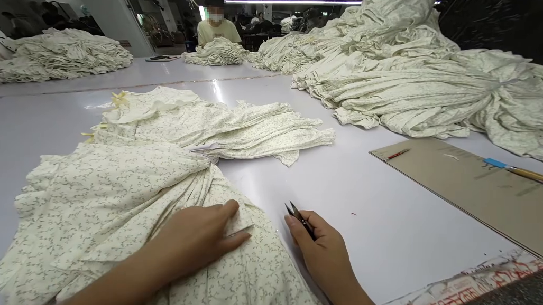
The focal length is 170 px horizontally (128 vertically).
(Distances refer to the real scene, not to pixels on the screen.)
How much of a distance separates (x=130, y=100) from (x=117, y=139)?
10.5cm

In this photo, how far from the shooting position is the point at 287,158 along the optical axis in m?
0.412

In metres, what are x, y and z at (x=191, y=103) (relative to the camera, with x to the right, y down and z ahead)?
(-0.180, -0.148, 0.354)

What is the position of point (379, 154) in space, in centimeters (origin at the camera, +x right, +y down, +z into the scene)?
(27.7, 0.4, 44.4)

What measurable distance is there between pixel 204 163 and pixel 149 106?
201 millimetres

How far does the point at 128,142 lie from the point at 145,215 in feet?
0.548

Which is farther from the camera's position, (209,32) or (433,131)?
(209,32)

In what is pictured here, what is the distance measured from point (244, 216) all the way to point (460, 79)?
0.739 m

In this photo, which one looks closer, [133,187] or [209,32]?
[133,187]

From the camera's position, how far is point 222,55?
3.829 ft

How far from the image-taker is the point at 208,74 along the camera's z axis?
1325mm

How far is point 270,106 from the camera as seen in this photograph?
19.63 inches

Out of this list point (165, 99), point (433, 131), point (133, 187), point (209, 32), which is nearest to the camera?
point (133, 187)

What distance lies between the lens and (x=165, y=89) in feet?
1.181

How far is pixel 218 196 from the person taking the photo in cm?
28.1

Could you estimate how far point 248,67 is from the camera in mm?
1346

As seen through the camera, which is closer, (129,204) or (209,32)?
(129,204)

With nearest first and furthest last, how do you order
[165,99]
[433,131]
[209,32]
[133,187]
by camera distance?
1. [133,187]
2. [165,99]
3. [433,131]
4. [209,32]

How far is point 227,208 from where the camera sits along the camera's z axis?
22.4cm

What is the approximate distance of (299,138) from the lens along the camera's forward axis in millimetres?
422

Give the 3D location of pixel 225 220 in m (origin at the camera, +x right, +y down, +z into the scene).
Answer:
(-0.057, 0.109, 0.206)

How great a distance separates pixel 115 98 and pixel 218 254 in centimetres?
37.1

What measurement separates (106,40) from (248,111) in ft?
5.101
